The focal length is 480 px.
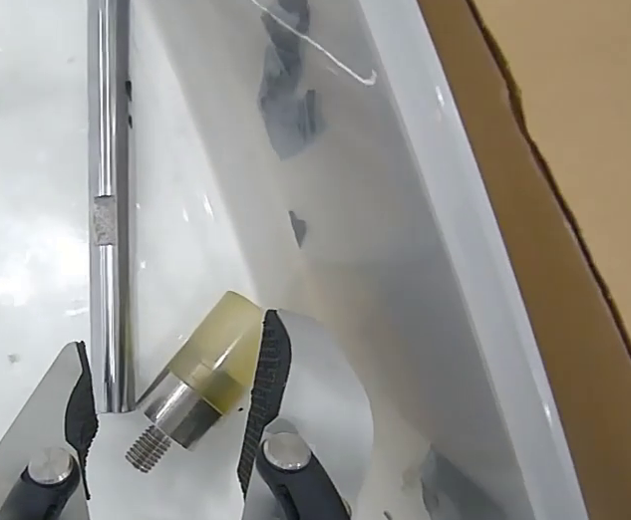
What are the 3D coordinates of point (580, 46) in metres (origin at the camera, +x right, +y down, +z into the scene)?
(0.068, -0.056, 0.156)

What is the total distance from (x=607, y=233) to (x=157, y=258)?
4.89 inches

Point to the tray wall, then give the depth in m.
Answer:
(473, 246), 0.082 m

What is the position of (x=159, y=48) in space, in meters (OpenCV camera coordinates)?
(-0.053, -0.070, 0.164)

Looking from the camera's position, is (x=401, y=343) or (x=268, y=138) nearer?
(x=401, y=343)

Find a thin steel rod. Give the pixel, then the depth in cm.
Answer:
[109,157], 14.2 cm

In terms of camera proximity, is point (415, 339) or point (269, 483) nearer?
point (269, 483)

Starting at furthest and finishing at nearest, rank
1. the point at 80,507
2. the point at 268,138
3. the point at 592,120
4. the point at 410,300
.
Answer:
the point at 592,120
the point at 268,138
the point at 410,300
the point at 80,507

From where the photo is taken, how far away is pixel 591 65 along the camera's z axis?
0.510ft

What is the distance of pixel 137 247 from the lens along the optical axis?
0.492ft

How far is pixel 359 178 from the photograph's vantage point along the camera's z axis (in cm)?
9.8

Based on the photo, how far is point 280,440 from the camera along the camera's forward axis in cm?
7.9

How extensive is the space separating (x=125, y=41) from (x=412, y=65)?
0.112 m

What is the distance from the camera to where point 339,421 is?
85 millimetres

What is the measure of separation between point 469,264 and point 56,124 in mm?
134

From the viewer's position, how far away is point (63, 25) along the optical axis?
0.155m

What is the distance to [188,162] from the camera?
0.525ft

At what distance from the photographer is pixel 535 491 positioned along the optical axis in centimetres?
8.0

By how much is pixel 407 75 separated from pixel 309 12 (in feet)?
0.083

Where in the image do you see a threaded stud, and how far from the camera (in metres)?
(214, 378), 0.133 metres
